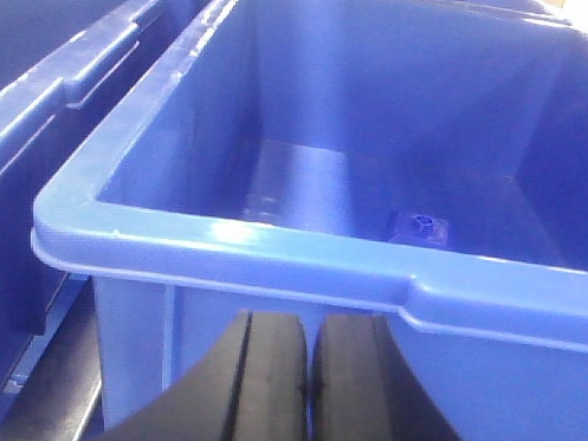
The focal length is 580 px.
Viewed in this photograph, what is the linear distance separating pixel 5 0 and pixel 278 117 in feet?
0.90

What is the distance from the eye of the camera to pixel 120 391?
0.716 feet

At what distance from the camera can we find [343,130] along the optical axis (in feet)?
2.08

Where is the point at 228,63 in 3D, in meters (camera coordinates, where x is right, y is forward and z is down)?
(-0.049, 0.437, -0.117)

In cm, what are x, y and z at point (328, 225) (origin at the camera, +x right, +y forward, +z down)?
(3.0, 51.2, 0.4)

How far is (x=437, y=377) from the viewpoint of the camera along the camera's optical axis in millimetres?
198

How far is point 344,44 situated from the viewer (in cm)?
59.1

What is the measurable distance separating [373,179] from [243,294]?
0.43 m

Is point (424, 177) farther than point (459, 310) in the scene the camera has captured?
Yes

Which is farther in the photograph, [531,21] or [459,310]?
[531,21]

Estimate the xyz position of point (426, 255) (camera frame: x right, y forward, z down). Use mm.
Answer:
(42, 186, 11)

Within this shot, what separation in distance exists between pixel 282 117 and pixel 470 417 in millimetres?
463

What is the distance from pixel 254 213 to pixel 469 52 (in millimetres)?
279

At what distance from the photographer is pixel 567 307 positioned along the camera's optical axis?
0.18 meters

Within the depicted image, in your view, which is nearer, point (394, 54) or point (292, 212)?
point (292, 212)

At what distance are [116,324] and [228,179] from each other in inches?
12.26

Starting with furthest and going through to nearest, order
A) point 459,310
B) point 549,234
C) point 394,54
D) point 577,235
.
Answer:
point 394,54
point 549,234
point 577,235
point 459,310

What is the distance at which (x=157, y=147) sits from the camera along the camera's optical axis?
0.25m

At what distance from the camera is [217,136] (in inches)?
16.41

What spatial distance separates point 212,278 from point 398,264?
0.06m

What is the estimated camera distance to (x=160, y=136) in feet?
0.84

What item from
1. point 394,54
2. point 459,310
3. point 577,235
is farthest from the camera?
point 394,54

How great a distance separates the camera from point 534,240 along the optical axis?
53.6 cm
